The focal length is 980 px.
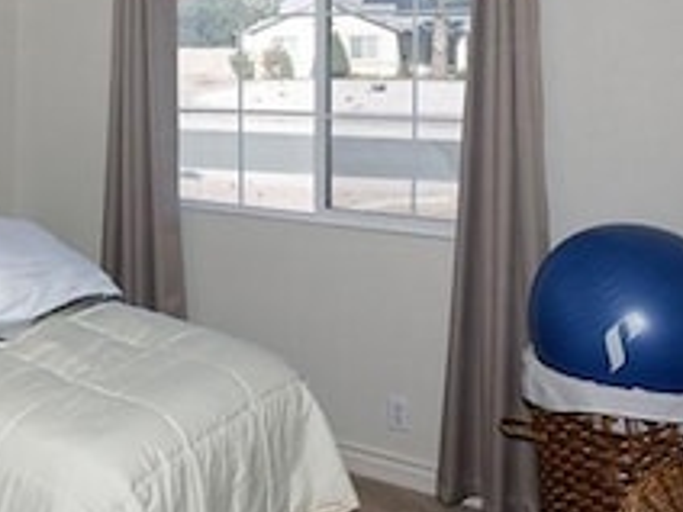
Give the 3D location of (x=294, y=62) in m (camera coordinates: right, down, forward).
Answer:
(-0.18, -0.72, 3.61)

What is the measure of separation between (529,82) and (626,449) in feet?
3.60

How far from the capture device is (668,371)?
2574 millimetres

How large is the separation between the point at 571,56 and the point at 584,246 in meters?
0.74

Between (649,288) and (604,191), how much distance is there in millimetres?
661

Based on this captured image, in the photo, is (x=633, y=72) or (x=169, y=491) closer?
(x=169, y=491)

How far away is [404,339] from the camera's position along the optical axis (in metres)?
3.52

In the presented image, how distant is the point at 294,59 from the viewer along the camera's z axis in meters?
3.61

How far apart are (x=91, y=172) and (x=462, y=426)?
5.82 ft

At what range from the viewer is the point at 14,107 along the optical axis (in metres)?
4.09

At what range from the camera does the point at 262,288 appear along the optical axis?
3732 mm

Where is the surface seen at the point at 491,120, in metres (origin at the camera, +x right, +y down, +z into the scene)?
(0.44, -0.43, 3.14)

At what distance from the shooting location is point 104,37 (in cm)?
386

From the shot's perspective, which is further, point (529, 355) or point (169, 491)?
point (529, 355)

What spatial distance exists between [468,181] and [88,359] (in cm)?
141

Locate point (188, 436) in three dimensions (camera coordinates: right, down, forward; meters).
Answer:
(-0.33, 0.37, 2.10)

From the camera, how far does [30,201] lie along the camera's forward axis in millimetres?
4159

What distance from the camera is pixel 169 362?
2341mm

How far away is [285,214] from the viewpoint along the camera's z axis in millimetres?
3654

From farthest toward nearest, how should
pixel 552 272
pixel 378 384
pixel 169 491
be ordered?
pixel 378 384 > pixel 552 272 > pixel 169 491

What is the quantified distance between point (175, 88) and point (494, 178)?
4.06ft

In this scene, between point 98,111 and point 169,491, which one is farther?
point 98,111

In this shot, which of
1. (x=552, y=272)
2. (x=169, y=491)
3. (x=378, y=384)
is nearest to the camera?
(x=169, y=491)
